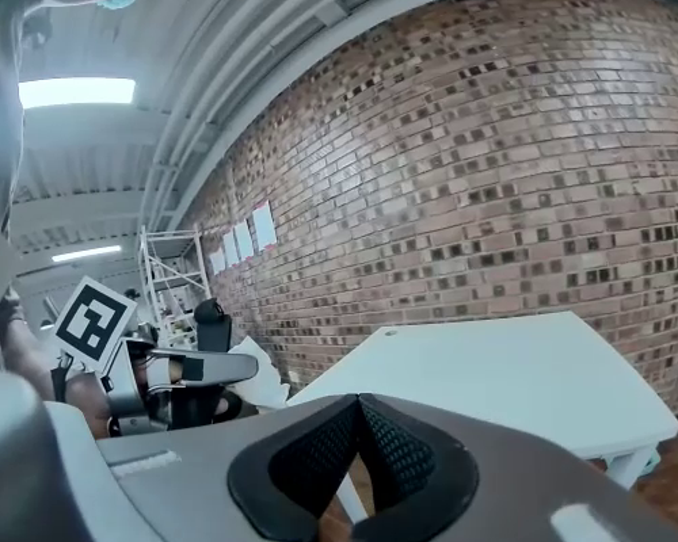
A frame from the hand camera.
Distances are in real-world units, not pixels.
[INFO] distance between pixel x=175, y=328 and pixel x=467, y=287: 269.3 cm.
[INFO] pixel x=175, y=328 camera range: 193.2 cm.
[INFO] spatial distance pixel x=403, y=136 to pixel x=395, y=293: 69.5 cm.
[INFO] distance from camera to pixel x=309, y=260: 117.6 cm.
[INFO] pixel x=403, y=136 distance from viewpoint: 79.0 cm.
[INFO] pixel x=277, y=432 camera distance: 6.2 cm.
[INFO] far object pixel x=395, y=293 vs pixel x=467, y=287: Pixel x=395, y=293.
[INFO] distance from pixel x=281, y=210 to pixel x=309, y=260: 39.2 cm.
